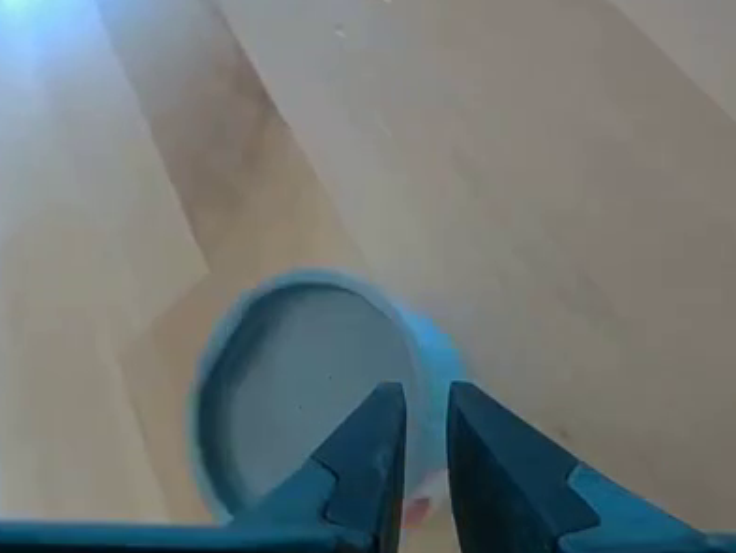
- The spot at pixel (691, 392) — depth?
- 13 cm.
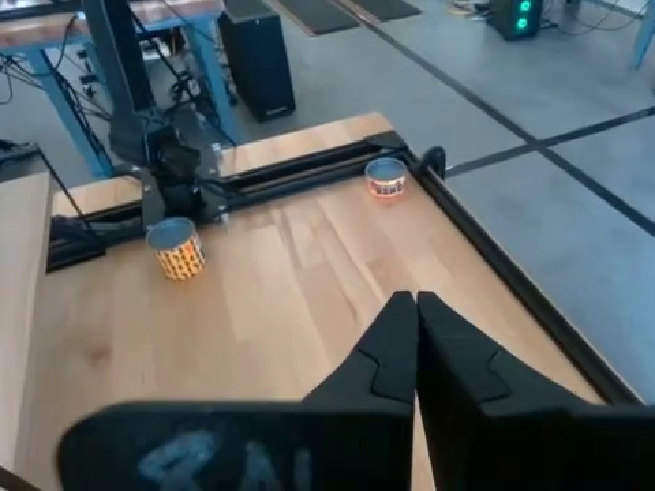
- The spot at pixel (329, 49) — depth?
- 350 cm.
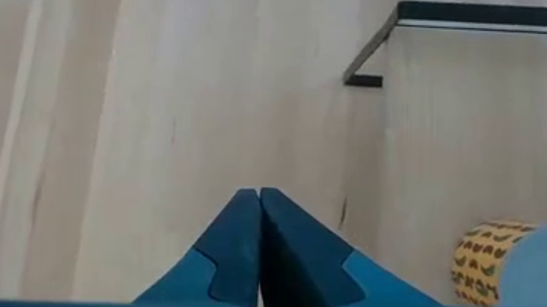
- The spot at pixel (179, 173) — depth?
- 45 cm.
